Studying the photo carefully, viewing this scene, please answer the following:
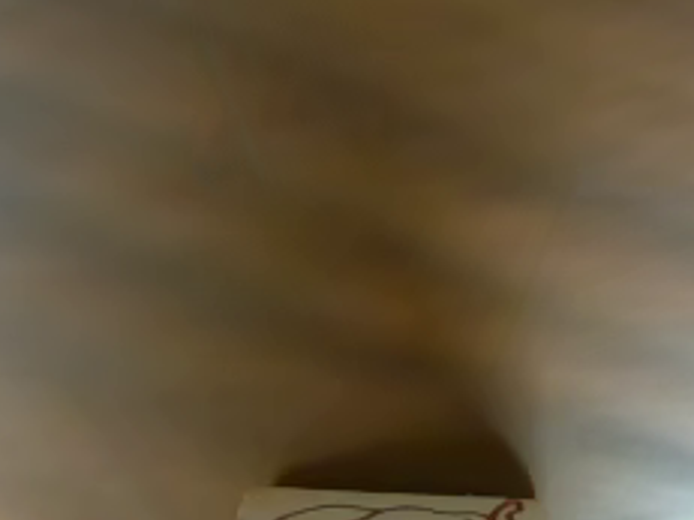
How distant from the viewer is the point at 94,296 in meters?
0.098

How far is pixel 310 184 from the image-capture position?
0.302 feet

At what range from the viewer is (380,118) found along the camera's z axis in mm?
90

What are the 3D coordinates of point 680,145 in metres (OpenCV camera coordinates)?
(0.030, -0.010, 0.087)

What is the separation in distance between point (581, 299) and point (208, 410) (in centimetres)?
3.9

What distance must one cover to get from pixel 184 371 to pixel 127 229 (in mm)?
15

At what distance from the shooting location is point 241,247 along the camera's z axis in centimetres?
9.5

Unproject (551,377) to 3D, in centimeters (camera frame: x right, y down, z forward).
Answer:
(2.0, 1.2, 9.5)

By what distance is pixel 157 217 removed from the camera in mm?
95

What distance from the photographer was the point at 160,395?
0.101 metres

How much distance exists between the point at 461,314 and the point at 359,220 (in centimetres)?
1.3

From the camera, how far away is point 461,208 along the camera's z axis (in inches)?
3.60

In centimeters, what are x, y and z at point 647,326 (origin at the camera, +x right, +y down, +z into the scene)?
(2.9, 0.6, 9.3)

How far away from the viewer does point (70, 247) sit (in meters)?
0.097

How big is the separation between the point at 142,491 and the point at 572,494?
46 millimetres

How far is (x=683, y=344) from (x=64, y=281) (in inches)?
2.40

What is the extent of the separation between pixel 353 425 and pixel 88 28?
45 millimetres

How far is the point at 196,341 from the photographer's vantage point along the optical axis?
0.322 ft
